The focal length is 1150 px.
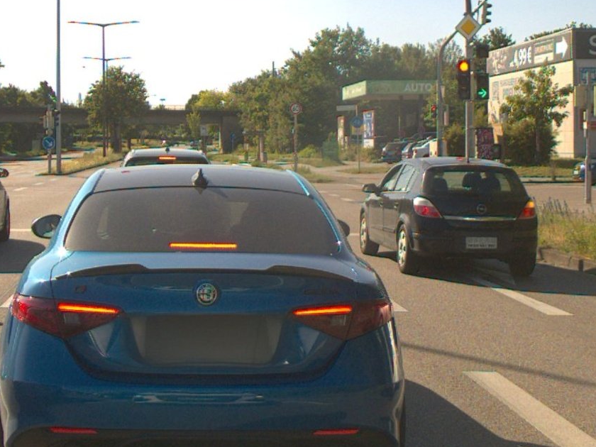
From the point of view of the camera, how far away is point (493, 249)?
47.1 feet

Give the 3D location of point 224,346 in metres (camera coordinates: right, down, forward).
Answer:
(-0.30, 0.47, 4.60)

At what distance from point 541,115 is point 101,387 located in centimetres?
5113

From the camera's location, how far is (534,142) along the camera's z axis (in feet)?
182

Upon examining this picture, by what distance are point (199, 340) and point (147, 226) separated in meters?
0.50

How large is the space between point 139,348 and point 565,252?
12925mm

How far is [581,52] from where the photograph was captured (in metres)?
56.5

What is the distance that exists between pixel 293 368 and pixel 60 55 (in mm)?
57553

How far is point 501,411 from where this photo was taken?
718cm

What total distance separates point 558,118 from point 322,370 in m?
51.4

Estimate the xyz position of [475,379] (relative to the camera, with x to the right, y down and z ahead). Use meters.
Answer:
(1.20, 1.00, 7.99)

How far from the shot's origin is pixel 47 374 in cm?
452

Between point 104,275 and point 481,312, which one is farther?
point 481,312

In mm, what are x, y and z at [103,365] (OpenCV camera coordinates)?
(-775, 542, 4564)

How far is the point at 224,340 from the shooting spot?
4567 millimetres

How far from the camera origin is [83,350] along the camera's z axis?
4.55 meters

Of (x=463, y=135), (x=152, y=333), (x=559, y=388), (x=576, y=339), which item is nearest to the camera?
(x=152, y=333)

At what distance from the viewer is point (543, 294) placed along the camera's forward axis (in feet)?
42.4

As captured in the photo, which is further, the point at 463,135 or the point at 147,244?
the point at 463,135

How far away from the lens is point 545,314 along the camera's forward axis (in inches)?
444

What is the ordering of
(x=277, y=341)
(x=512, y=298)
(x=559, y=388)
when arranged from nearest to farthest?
(x=277, y=341) → (x=559, y=388) → (x=512, y=298)

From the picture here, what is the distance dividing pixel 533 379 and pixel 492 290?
16.6 ft
